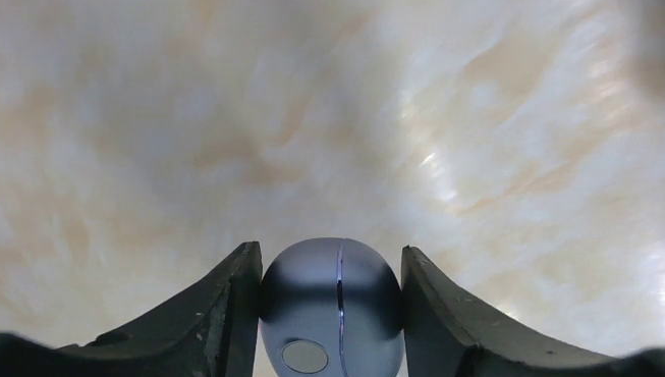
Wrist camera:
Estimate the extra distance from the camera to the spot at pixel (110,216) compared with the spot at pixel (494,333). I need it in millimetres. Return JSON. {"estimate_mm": 121}
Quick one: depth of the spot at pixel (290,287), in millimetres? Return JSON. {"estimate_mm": 128}
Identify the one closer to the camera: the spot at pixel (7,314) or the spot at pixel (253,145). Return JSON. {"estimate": "spot at pixel (253,145)"}
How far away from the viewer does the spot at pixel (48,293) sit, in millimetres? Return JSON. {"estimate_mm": 220}
